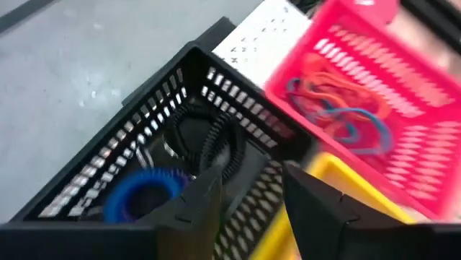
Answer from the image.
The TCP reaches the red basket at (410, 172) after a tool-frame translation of 136 millimetres to the right, 41 millimetres down and 71 millimetres forward.
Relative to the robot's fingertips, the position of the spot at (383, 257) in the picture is lower.
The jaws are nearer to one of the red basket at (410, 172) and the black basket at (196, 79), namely the black basket.
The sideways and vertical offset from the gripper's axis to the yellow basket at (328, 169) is 54 millimetres to the right and 20 millimetres down.
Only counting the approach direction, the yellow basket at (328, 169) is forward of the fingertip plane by 40 millimetres.
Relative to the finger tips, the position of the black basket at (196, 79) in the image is higher.
